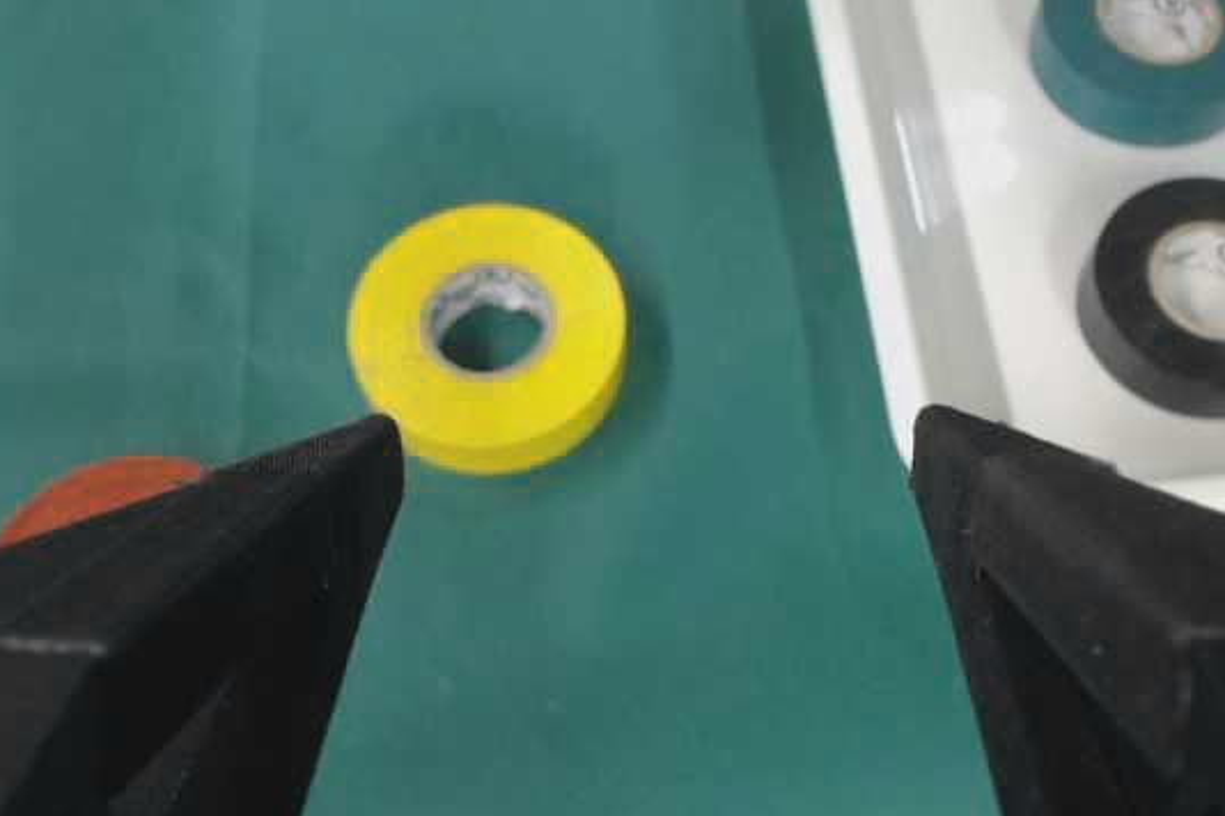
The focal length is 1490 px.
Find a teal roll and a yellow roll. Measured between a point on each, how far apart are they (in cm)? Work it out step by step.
Teal roll: at (1152, 40), depth ~ 44.1 cm
Yellow roll: at (485, 255), depth ~ 40.3 cm
Offset in the image plane ~ 20.4 cm
Depth offset = 44.1 - 40.3 = 3.8 cm
Distance = sqrt(offset in the image plane**2 + depth offset**2) = sqrt(20.4**2 + 3.8**2) = 20.8 cm
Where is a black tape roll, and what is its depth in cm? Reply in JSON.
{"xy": [1210, 289], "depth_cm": 40.6}
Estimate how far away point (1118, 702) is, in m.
0.099
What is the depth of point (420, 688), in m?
0.364
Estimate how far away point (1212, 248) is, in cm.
40.6
